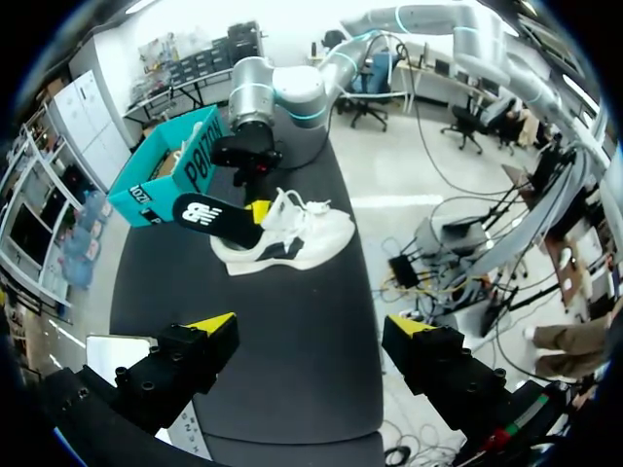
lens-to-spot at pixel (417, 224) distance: 138.0 cm
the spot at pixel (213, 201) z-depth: 29.6 cm
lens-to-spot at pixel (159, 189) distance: 38.3 cm
